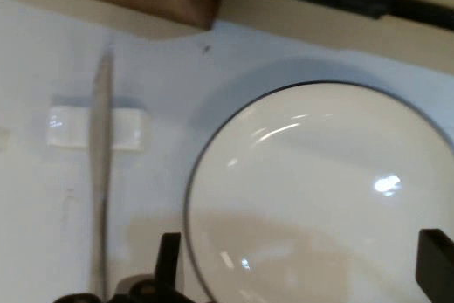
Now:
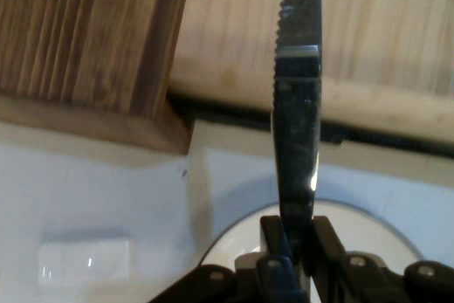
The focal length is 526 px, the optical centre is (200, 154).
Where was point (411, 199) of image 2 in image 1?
[449, 97]
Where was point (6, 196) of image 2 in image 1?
[20, 56]
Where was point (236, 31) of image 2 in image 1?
out of view
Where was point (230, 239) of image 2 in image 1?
[244, 118]
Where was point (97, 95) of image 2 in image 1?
out of view
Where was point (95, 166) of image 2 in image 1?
[113, 33]
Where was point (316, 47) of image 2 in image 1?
out of view
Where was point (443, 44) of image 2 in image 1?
out of view
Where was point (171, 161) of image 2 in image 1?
[193, 35]
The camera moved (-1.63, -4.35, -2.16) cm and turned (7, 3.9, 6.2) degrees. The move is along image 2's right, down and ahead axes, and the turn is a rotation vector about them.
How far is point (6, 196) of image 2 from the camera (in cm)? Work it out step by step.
In image 1: (20, 56)
Lens distortion: small
Without the rotation = (20, 56) rotated by (-7, -3.9, -6.2) degrees = (-25, 142)
Parallax in y = 142 - 196 = -54 px
Pixels from centre = 142 - 154 = -12 px
Depth = (focal length × move down - pixels from centre × move ahead) / parallax = (526 × (-4.35) - (-12) × (-2.16)) / (-54) = (-2288.1 - 25.92) / (-54) = -2314.02 / (-54) = 42.9 cm
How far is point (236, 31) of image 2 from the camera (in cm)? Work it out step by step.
In image 1: out of view, so can't triangulate
Estimated depth ≈ 40.4 cm
